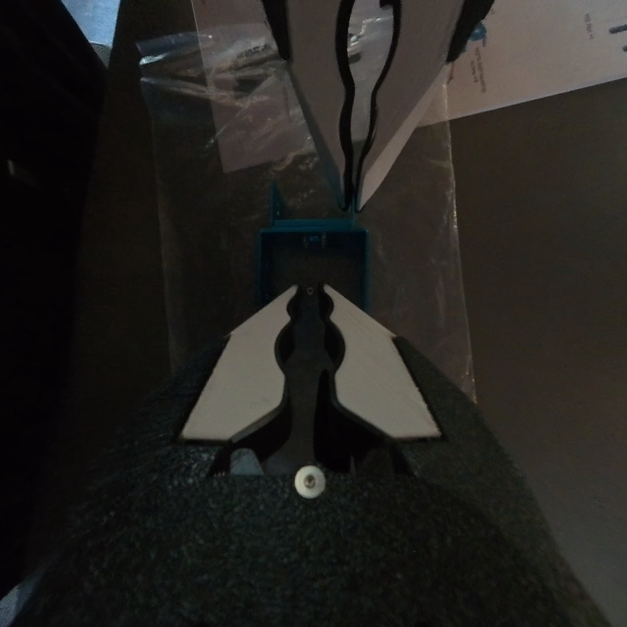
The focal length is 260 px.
How far off is point (580, 264) from whoever took this picture? 14.5 cm.
What distance separates point (580, 264) from point (158, 153)? 25.6 cm.
Depth reading at point (1, 209)? 13.6 cm.
Checking: how far is point (224, 204) from my camera right now? 16.1 cm.
